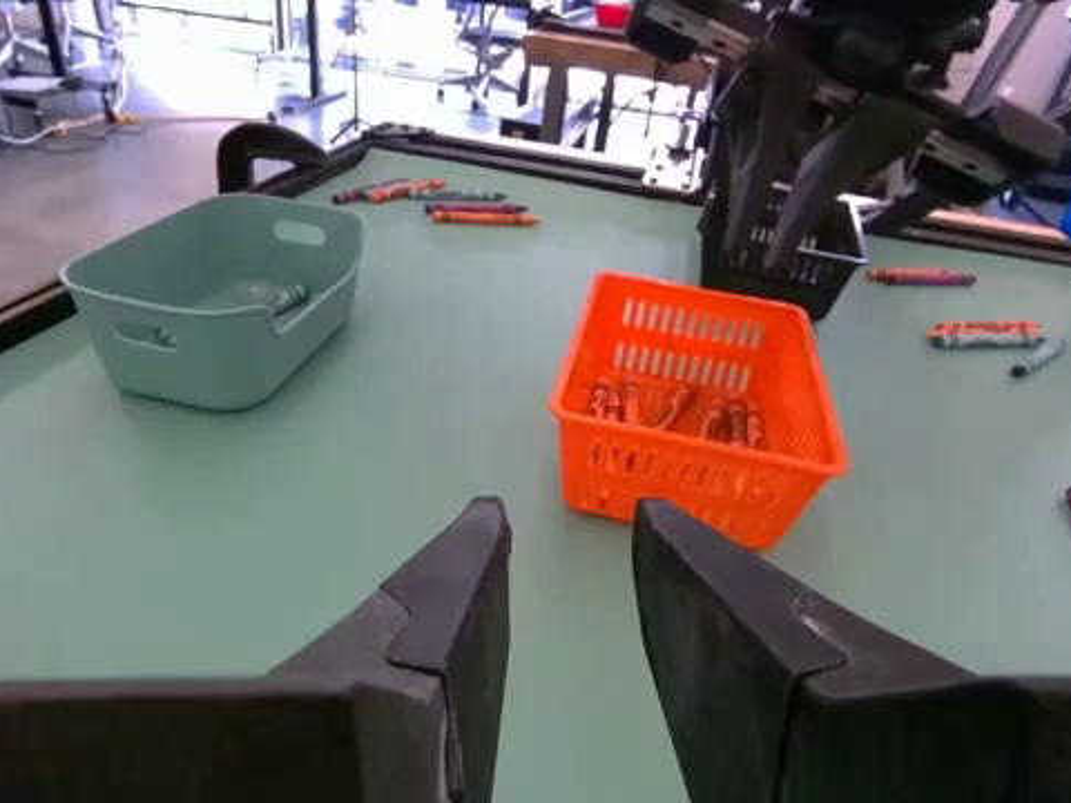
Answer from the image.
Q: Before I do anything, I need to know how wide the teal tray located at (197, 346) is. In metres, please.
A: Just about 0.173m.
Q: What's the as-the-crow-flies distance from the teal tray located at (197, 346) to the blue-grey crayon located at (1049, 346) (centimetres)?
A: Close to 57.8cm.
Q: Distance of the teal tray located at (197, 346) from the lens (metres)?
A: Maybe 0.346m.
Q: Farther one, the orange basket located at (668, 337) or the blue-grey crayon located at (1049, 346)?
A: The blue-grey crayon is farther.
